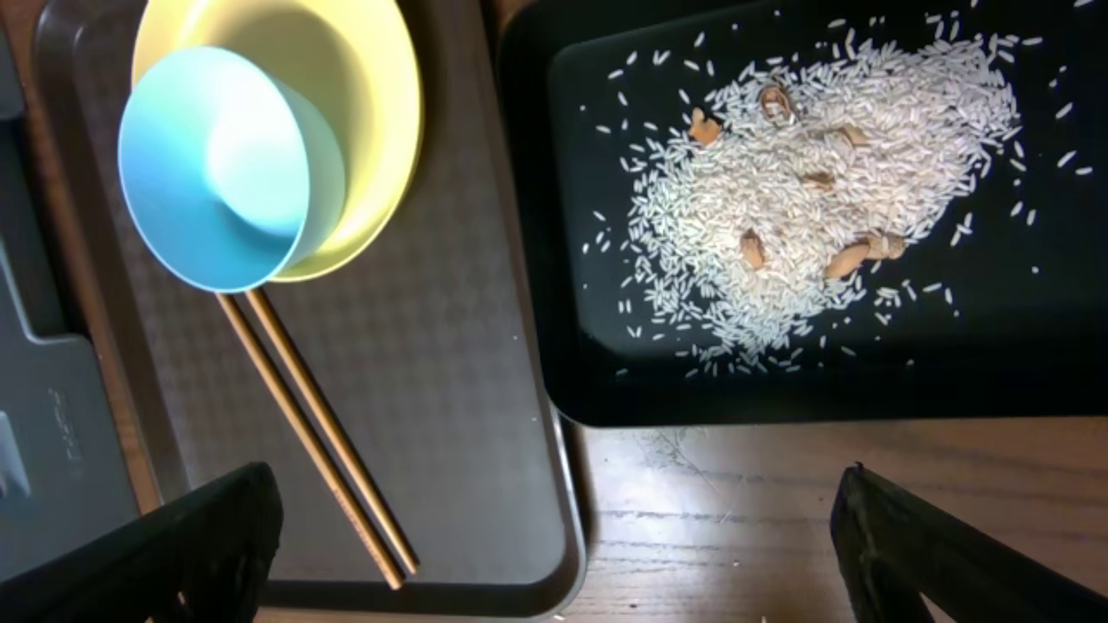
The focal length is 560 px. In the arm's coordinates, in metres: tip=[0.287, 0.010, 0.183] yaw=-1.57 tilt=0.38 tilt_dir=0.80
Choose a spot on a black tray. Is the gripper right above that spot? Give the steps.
Black tray: pixel (572, 346)
Where the gripper would land: (657, 317)
Gap right in the image ≈ -0.042 m
Gap up in the image ≈ -0.017 m
Image right, in the arm's axes = (cos(yaw), sin(yaw)) = (cos(-1.57), sin(-1.57)) = (0.001, -1.000)
Image up, in the arm's axes = (-sin(yaw), cos(yaw)) = (1.000, 0.001)
Move = gap right * image right + gap up * image up = -0.042 * (0.001, -1.000) + (-0.017) * (1.000, 0.001) = (-0.017, 0.042) m
Goal = tip + move = (0.287, 0.010) + (-0.017, 0.042) = (0.270, 0.052) m
Length of the move = sqrt((-0.017)^2 + 0.042^2) = 0.045 m
Lined up (within 0.02 m)? 0.045 >= 0.02, so no
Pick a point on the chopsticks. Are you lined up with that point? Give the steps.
Chopsticks: pixel (331, 435)
Where the gripper would land: (657, 317)
Gap right in the image ≈ -0.195 m
Gap up in the image ≈ -0.086 m
Image right, in the arm's axes = (cos(yaw), sin(yaw)) = (cos(-1.57), sin(-1.57)) = (0.001, -1.000)
Image up, in the arm's axes = (-sin(yaw), cos(yaw)) = (1.000, 0.001)
Move = gap right * image right + gap up * image up = -0.195 * (0.001, -1.000) + (-0.086) * (1.000, 0.001) = (-0.086, 0.195) m
Goal = tip + move = (0.287, 0.010) + (-0.086, 0.195) = (0.201, 0.205) m
Length of the move = sqrt((-0.086)^2 + 0.195^2) = 0.213 m
Lined up (within 0.02 m)? 0.213 >= 0.02, so no
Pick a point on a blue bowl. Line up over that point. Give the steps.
Blue bowl: pixel (219, 165)
Where the gripper would land: (657, 317)
Gap right in the image ≈ -0.255 m
Gap up in the image ≈ 0.078 m
Image right, in the arm's axes = (cos(yaw), sin(yaw)) = (cos(-1.57), sin(-1.57)) = (0.001, -1.000)
Image up, in the arm's axes = (-sin(yaw), cos(yaw)) = (1.000, 0.001)
Move = gap right * image right + gap up * image up = -0.255 * (0.001, -1.000) + 0.078 * (1.000, 0.001) = (0.078, 0.255) m
Goal = tip + move = (0.287, 0.010) + (0.078, 0.255) = (0.365, 0.265) m
Length of the move = sqrt(0.078^2 + 0.255^2) = 0.267 m
Lined up before the move (within 0.02 m)? 0.267 >= 0.02, so no
